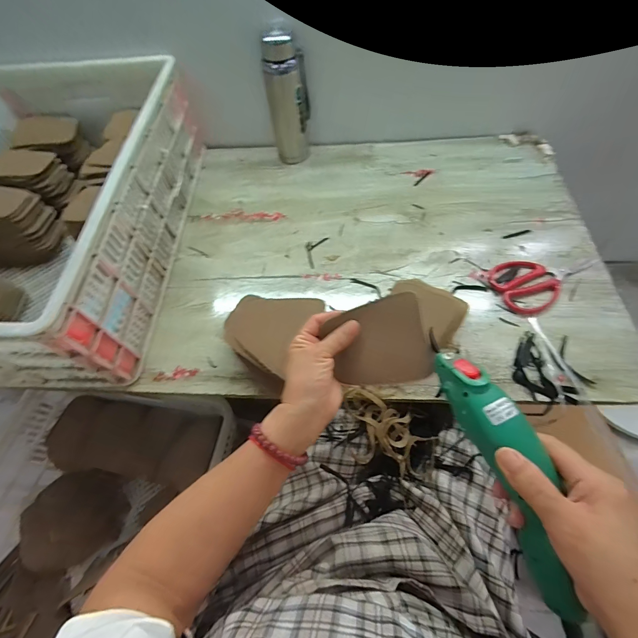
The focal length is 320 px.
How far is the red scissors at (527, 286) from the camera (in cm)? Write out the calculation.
Opposite edges: (490, 269), (585, 378)
Actual span across the line of sight ≈ 22.0 cm
Span in the image = √((585 − 490)² + (378 − 269)²) = 145 px
Distance from the camera = focal length × actual span ÷ span in the image = 320 × 22.0 ÷ 145 = 48.6 cm
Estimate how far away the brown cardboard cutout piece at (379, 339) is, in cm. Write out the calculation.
Opposite edges: (334, 372), (430, 341)
Actual span across the line of sight ≈ 10.6 cm
Span in the image = √((430 − 334)² + (372 − 341)²) = 101 px
Distance from the camera = focal length × actual span ÷ span in the image = 320 × 10.6 ÷ 101 = 33.6 cm
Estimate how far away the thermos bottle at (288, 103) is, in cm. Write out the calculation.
Opposite edges: (276, 26), (294, 164)
Actual span across the line of sight ≈ 27.7 cm
Span in the image = √((294 − 276)² + (164 − 26)²) = 139 px
Distance from the camera = focal length × actual span ÷ span in the image = 320 × 27.7 ÷ 139 = 63.8 cm
